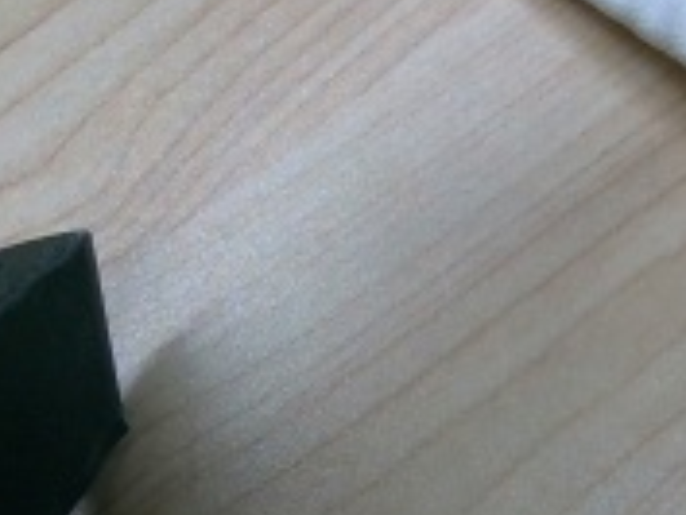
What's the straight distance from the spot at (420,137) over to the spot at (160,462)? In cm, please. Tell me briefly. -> That's roughly 5.1 cm.
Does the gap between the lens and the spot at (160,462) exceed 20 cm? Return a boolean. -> False
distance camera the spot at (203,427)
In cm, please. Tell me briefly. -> 9.8 cm.
